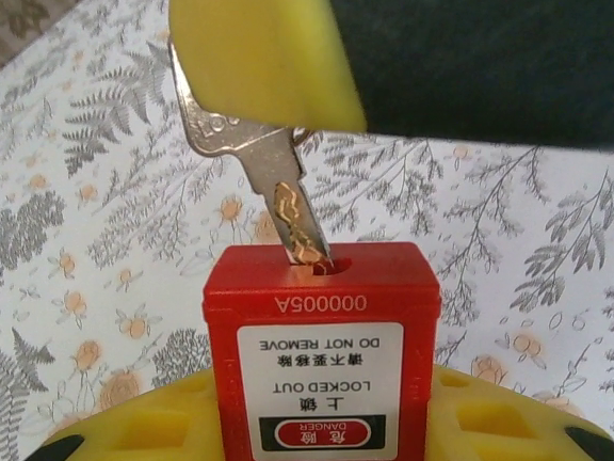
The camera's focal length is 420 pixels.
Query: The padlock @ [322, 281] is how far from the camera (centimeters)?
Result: 6.6 centimeters
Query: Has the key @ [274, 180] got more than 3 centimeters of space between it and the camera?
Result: Yep
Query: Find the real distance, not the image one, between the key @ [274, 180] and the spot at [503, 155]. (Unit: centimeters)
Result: 25.3 centimeters
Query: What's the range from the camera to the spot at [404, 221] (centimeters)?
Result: 27.1 centimeters
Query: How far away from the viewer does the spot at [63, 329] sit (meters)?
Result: 0.296 meters
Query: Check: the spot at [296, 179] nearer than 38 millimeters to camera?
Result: Nope
